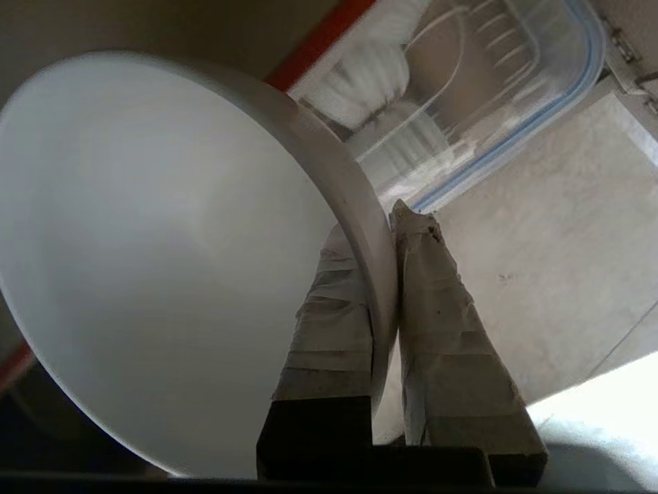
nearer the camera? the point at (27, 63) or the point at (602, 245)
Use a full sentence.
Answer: Between the point at (27, 63) and the point at (602, 245), the one more in the foreground is the point at (27, 63).
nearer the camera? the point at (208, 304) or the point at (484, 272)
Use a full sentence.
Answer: Between the point at (208, 304) and the point at (484, 272), the one more in the foreground is the point at (208, 304).
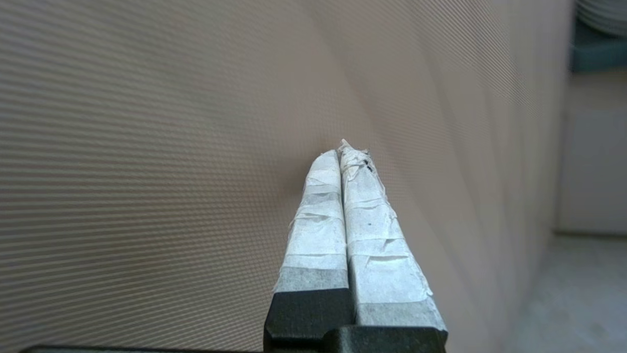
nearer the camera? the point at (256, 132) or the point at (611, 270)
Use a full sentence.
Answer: Between the point at (256, 132) and the point at (611, 270), the one more in the foreground is the point at (256, 132).
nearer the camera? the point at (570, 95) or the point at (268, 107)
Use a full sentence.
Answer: Between the point at (570, 95) and the point at (268, 107), the one more in the foreground is the point at (268, 107).
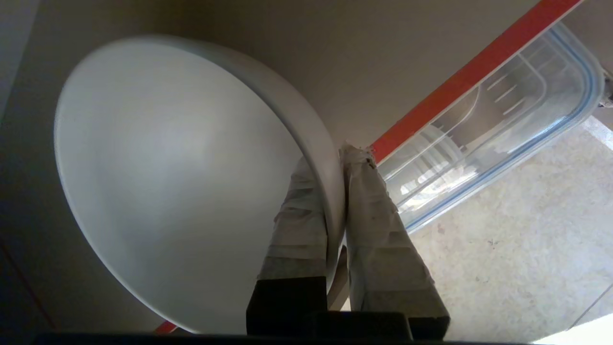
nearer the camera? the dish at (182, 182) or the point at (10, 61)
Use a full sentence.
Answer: Between the dish at (182, 182) and the point at (10, 61), the one more in the foreground is the dish at (182, 182).
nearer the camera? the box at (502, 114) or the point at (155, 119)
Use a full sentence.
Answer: Between the box at (502, 114) and the point at (155, 119), the one more in the foreground is the point at (155, 119).
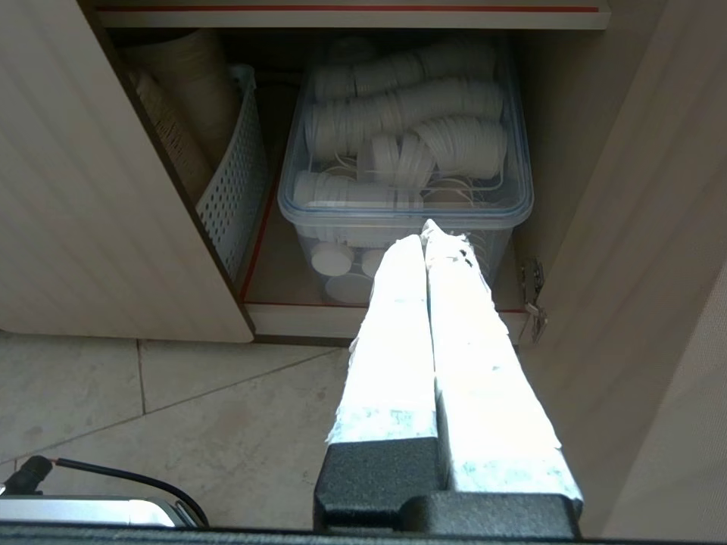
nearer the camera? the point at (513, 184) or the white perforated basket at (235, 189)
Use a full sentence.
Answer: Between the point at (513, 184) and the white perforated basket at (235, 189), the one more in the foreground is the point at (513, 184).
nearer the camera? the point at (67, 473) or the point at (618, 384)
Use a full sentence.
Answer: Between the point at (67, 473) and the point at (618, 384), the one more in the foreground is the point at (618, 384).
